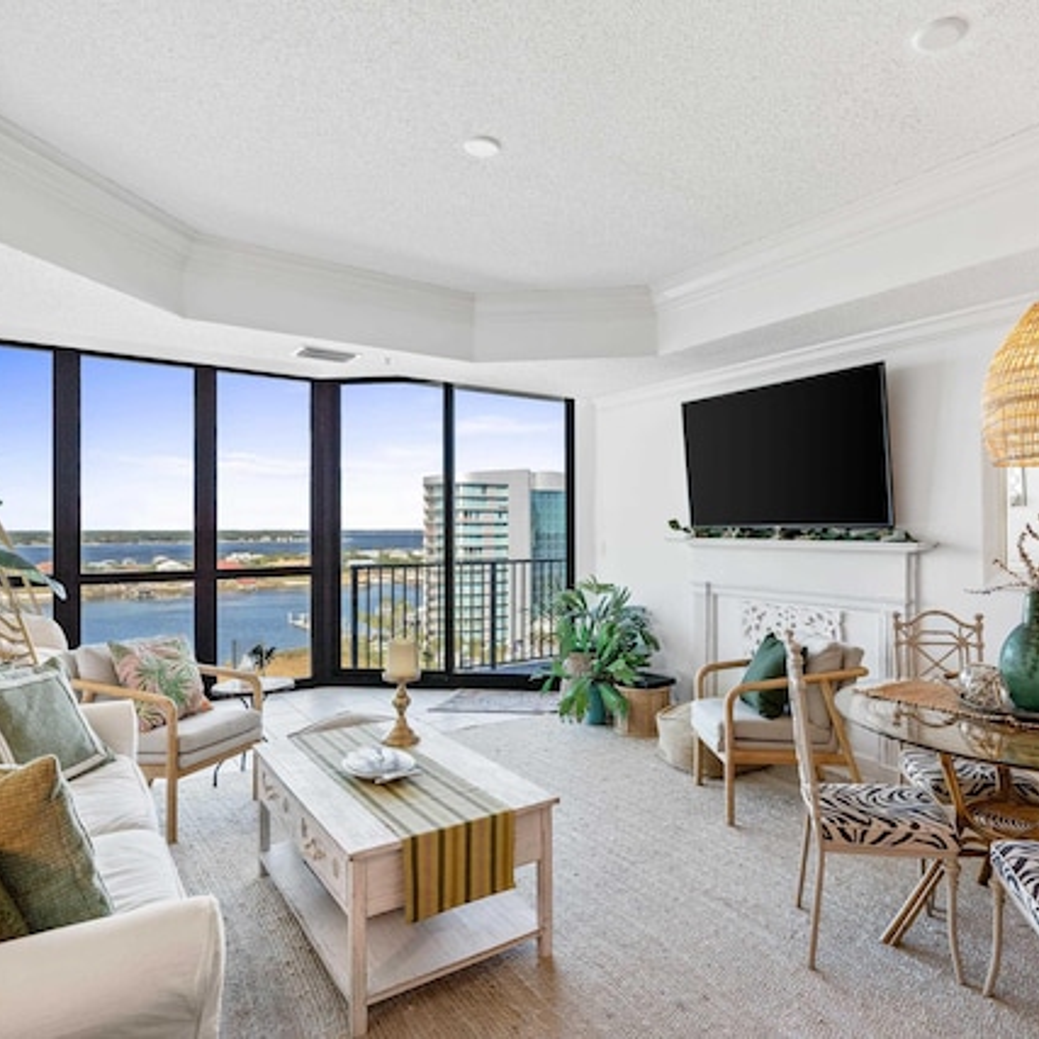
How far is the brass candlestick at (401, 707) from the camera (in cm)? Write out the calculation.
Edges: (410, 676), (400, 748)
Actual size ≈ 28.2 cm
Size in pixels = √((410 − 400)² + (748 − 676)²) = 73 px
Focal length ≈ 750 px
Distance from the camera = focal length × actual size ÷ size in pixels = 750 × 28.2 ÷ 73 = 289.7 cm
